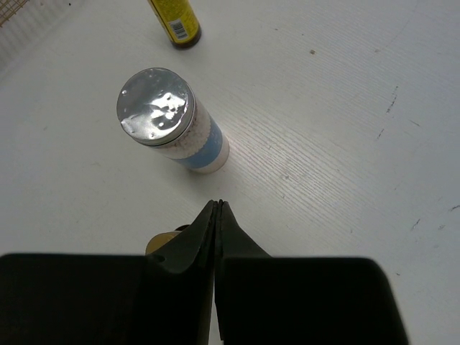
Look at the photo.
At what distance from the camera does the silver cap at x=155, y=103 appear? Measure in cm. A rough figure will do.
20

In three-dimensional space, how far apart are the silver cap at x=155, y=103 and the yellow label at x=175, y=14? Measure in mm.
172

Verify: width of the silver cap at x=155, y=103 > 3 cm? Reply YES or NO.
YES

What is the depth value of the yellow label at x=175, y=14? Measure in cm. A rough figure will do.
31

